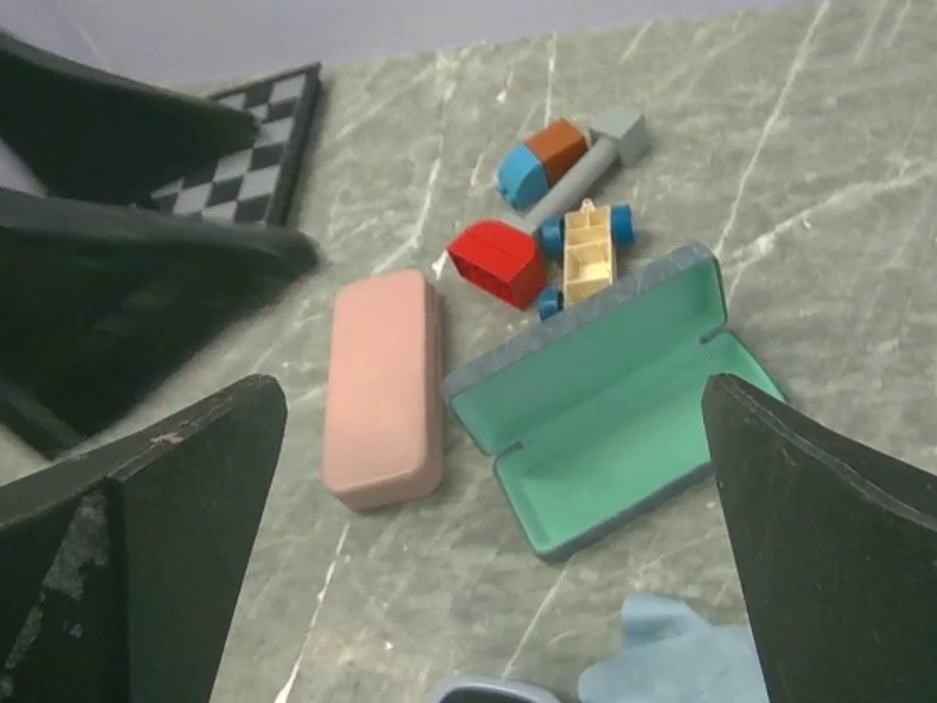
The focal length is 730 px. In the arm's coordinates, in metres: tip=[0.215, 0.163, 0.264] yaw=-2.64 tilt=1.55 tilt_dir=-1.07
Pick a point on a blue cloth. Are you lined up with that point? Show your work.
Blue cloth: at (687, 661)
Going straight down, the gripper lands at: (666, 662)
Error right in the picture ≈ 0.008 m
Error up in the picture ≈ -0.001 m
Picture right, in the arm's axes = (cos(yaw), sin(yaw)) = (cos(-2.64), sin(-2.64)) = (-0.877, -0.481)
Picture up, in the arm's axes = (-sin(yaw), cos(yaw)) = (0.481, -0.877)
Move = error right × picture right + error up × picture up = 0.008 × (-0.877, -0.481) + (-0.001) × (0.481, -0.877) = (-0.007, -0.003) m
Target = tip + move = (0.215, 0.163) + (-0.007, -0.003) = (0.208, 0.160) m
Distance to move = √((-0.007)² + (-0.003)²) = 0.008 m
Lined up (within 0.02 m)? 0.008 < 0.02, so yes
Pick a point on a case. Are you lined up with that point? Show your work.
Case: at (572, 401)
Going straight down, the gripper lands at: (666, 662)
Error right in the picture ≈ -0.035 m
Error up in the picture ≈ 0.136 m
Picture right, in the arm's axes = (cos(yaw), sin(yaw)) = (cos(-2.64), sin(-2.64)) = (-0.877, -0.481)
Picture up, in the arm's axes = (-sin(yaw), cos(yaw)) = (0.481, -0.877)
Move = error right × picture right + error up × picture up = -0.035 × (-0.877, -0.481) + 0.136 × (0.481, -0.877) = (0.096, -0.102) m
Target = tip + move = (0.215, 0.163) + (0.096, -0.102) = (0.311, 0.061) m
Distance to move = √(0.096² + (-0.102)²) = 0.140 m
Lined up (within 0.02 m)? 0.140 ≥ 0.02, so no
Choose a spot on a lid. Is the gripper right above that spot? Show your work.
Lid: at (656, 311)
Going straight down, the gripper lands at: (666, 662)
Error right in the picture ≈ 0.022 m
Error up in the picture ≈ 0.163 m
Picture right, in the arm's axes = (cos(yaw), sin(yaw)) = (cos(-2.64), sin(-2.64)) = (-0.877, -0.481)
Picture up, in the arm's axes = (-sin(yaw), cos(yaw)) = (0.481, -0.877)
Move = error right × picture right + error up × picture up = 0.022 × (-0.877, -0.481) + 0.163 × (0.481, -0.877) = (0.059, -0.154) m
Target = tip + move = (0.215, 0.163) + (0.059, -0.154) = (0.274, 0.009) m
Distance to move = √(0.059² + (-0.154)²) = 0.165 m
Lined up (within 0.02 m)? 0.165 ≥ 0.02, so no
